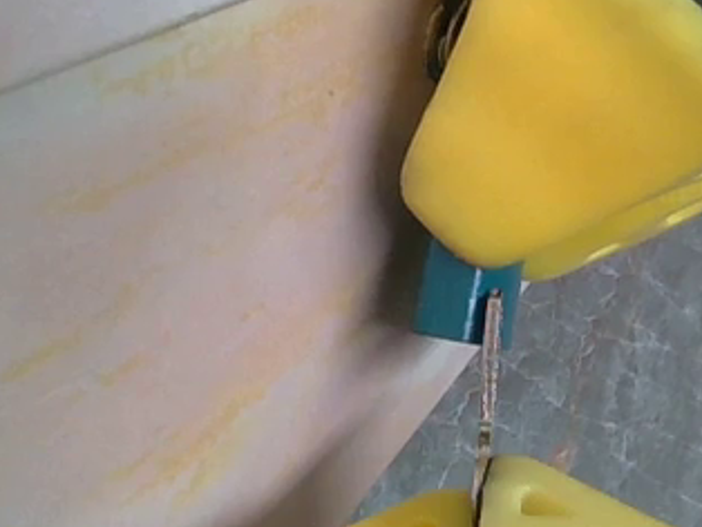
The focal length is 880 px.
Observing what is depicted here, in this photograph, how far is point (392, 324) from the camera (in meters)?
0.115

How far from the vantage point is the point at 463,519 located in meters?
0.080

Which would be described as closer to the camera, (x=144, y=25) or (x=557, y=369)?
(x=144, y=25)

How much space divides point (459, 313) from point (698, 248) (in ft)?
0.846

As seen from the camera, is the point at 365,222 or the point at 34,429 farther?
the point at 365,222

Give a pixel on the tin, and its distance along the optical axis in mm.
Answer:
(95, 322), 77 mm

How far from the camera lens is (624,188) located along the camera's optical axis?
0.085m

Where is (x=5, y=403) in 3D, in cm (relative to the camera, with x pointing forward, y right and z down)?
(7.3, -2.6, 1.1)

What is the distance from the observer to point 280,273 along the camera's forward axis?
9.5cm

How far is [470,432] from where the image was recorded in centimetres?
25.0

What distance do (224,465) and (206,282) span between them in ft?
0.070

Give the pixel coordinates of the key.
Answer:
[488,398]

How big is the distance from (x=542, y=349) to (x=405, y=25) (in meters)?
0.192

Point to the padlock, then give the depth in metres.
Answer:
(446,295), 0.100 metres

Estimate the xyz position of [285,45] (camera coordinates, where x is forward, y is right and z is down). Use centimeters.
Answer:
(8.5, -0.6, -2.1)

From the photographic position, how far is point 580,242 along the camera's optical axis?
0.106m

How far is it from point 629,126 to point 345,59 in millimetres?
31

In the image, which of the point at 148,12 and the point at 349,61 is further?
the point at 349,61

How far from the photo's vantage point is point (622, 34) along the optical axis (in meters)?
0.080

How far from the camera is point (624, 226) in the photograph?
10.6 cm
